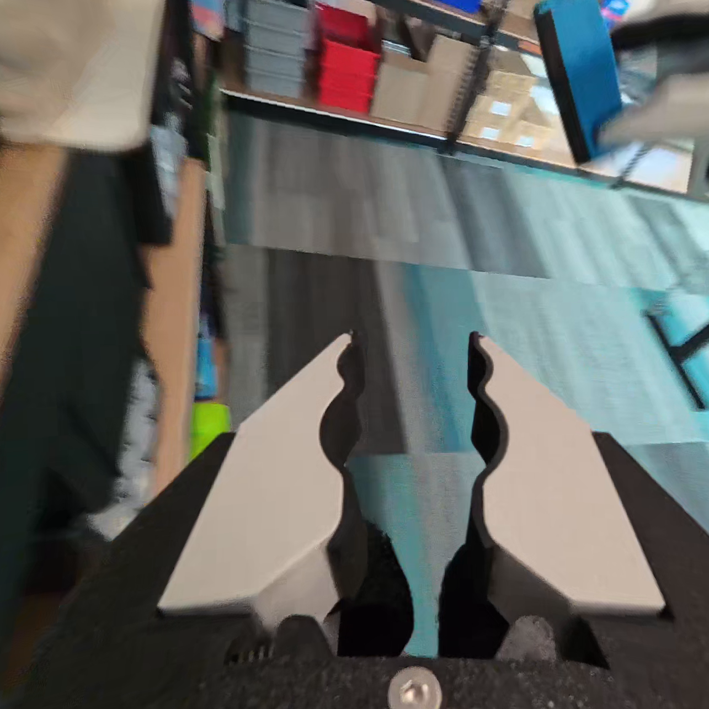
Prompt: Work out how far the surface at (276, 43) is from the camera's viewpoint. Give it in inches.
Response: 88.3 in.

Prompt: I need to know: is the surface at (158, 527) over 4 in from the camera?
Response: No.

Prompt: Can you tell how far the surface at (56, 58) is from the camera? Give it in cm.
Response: 24.8 cm.

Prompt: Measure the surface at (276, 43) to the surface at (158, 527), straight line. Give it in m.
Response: 2.615 m.

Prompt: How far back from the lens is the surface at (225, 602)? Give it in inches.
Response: 2.5 in.

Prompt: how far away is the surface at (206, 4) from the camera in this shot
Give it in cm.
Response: 127.1 cm.

